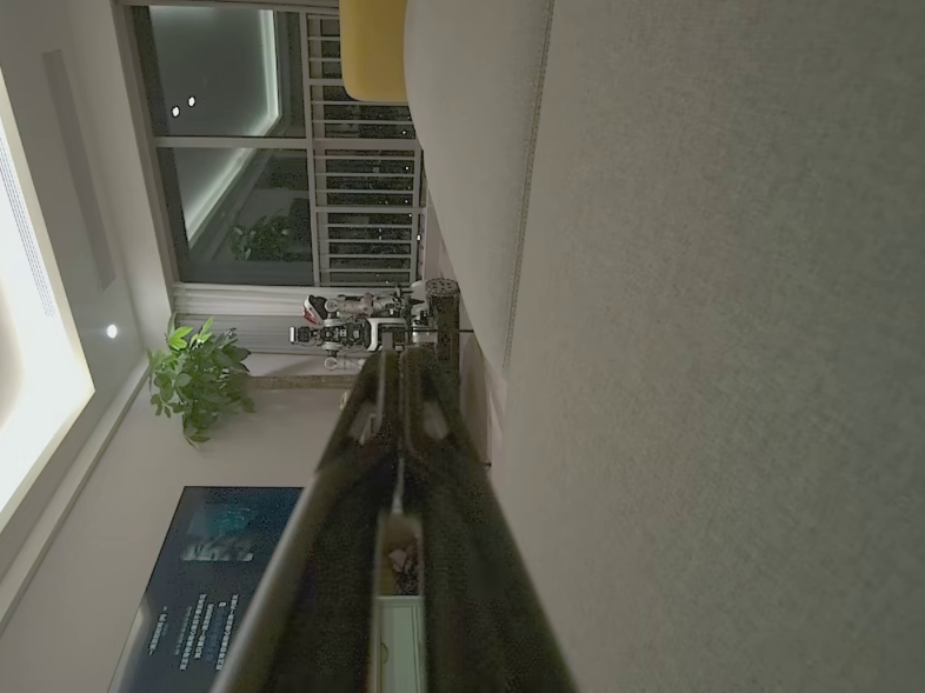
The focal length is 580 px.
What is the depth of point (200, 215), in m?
4.561
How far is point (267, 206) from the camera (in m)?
4.503
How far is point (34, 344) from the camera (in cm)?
325.4
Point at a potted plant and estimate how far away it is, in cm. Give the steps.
Position in the image: (197, 379)
Edges: (197, 327), (204, 441)
Span in the image = √((204 − 197)² + (441 − 327)²) = 114 px
Physical span ≈ 78.5 cm
Distance from the camera = focal length × physical span / span in the image = 580 × 78.5 / 114 = 399.4 cm
